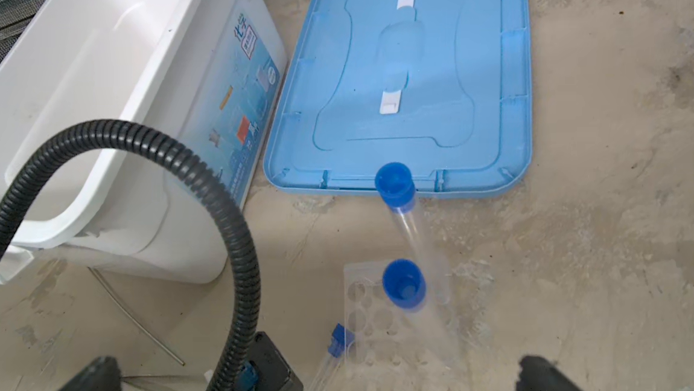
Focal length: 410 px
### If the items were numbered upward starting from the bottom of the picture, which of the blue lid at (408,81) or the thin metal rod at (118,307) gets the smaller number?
The thin metal rod.

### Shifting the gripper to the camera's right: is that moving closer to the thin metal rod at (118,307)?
No.

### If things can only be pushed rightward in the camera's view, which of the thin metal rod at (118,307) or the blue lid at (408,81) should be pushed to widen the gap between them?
The blue lid.

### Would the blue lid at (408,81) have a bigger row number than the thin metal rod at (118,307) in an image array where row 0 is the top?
No.

